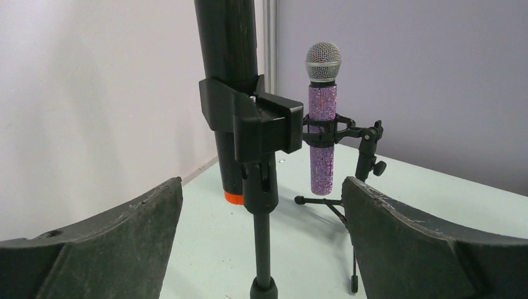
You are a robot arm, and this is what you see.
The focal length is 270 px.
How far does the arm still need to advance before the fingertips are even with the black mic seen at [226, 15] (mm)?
about 64 millimeters

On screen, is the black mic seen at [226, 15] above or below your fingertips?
above

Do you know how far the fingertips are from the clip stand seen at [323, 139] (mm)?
about 270 millimeters

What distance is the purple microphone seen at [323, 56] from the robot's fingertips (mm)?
about 272 millimeters

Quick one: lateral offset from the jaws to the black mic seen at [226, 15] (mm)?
left by 19 millimeters

